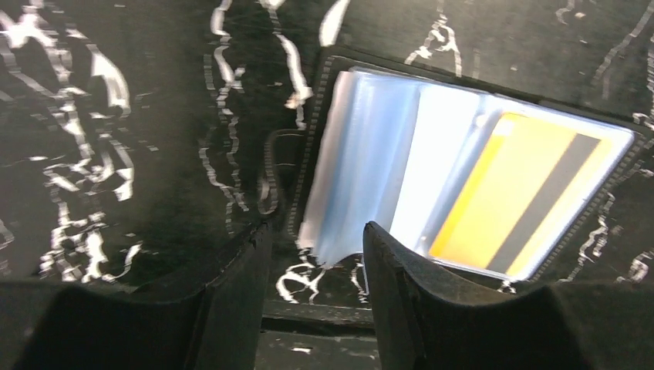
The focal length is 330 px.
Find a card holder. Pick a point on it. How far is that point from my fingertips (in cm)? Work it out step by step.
Where the fingertips would meet: at (315, 228), depth ~ 14.9 cm
Card holder: at (421, 221), depth ~ 17.8 cm
Ahead = object depth - fingertip depth = 17.8 - 14.9 = 2.9 cm
Right of the fingertips ~ 5.6 cm
Down from the fingertips ~ 0.0 cm
Distance = sqrt(ahead**2 + right**2 + down**2) = sqrt(2.9**2 + 5.6**2 + 0.0**2) = 6.3 cm
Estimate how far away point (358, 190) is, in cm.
17.1
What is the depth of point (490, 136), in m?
0.152
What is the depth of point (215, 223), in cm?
19.3
